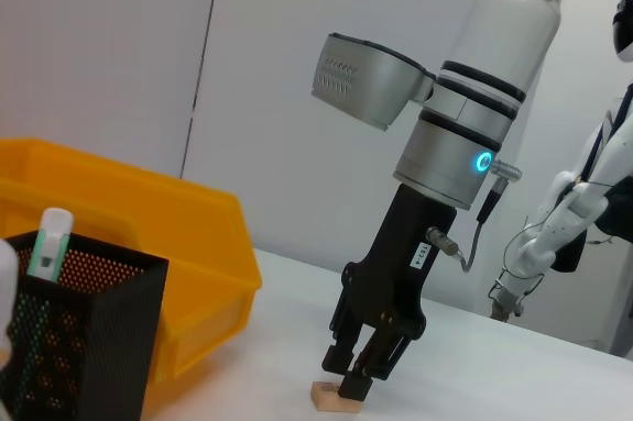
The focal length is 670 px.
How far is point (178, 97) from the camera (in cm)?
81.2
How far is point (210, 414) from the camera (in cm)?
42.8
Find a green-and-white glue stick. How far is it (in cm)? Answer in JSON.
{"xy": [47, 246], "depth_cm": 34.7}
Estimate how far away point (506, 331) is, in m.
0.727
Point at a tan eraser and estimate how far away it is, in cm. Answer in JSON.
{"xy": [330, 397], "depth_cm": 46.2}
